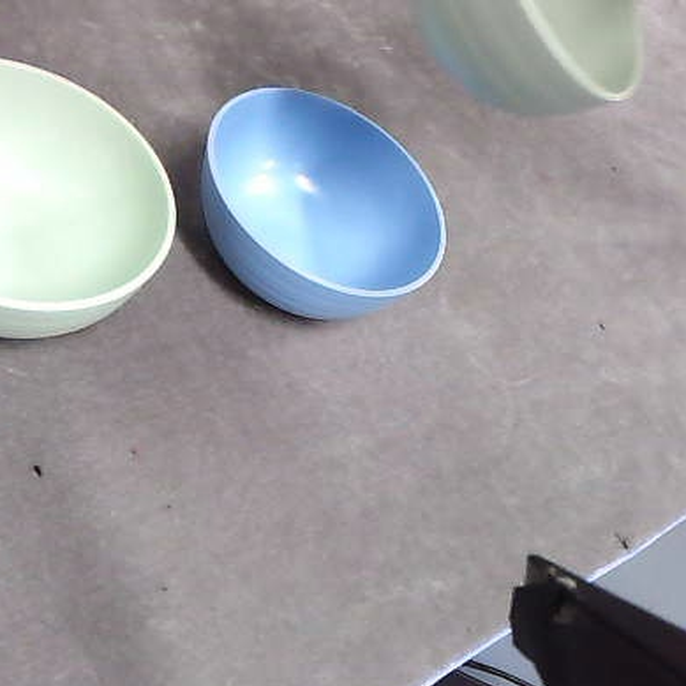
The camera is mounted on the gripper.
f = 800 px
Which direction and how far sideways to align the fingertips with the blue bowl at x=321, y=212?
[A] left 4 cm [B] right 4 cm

B

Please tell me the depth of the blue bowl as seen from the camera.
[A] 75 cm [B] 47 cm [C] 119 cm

B

